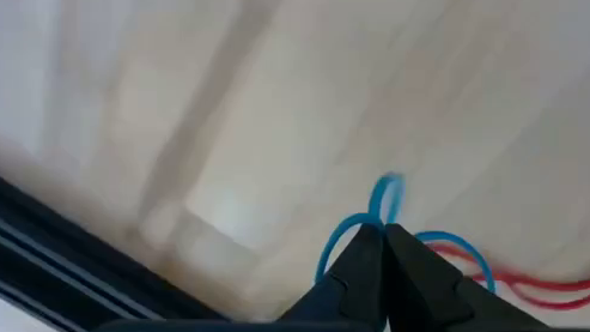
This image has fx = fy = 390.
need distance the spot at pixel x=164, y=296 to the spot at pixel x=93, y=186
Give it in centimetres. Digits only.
7

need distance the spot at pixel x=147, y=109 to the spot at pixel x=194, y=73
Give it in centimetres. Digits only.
3

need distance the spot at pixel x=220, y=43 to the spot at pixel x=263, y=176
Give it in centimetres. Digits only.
6

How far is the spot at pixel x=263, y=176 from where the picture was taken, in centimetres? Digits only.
17

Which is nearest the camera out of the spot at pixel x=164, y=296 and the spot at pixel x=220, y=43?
spot at pixel x=220, y=43

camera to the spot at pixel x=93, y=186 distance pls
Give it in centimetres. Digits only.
21

